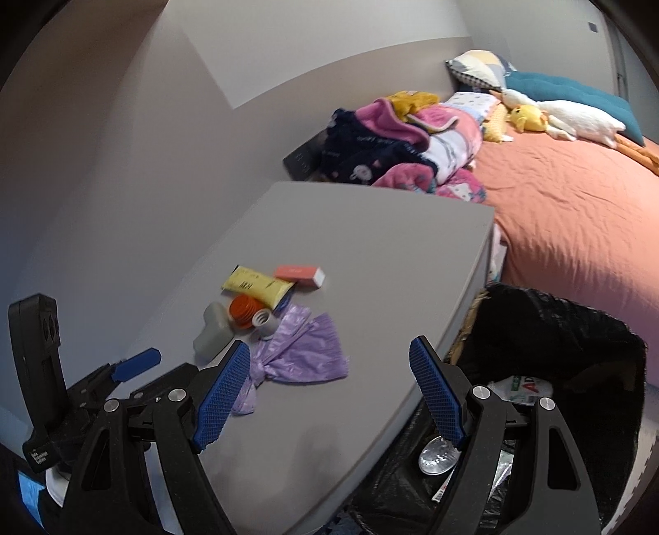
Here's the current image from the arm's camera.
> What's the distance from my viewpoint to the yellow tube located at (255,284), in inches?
13.0 in
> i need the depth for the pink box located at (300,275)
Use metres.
0.311 m
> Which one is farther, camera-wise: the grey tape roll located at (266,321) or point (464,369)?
point (464,369)
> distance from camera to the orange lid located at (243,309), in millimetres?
296 mm
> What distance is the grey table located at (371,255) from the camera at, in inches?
12.3 in
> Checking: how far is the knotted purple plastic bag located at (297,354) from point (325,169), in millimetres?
514 mm
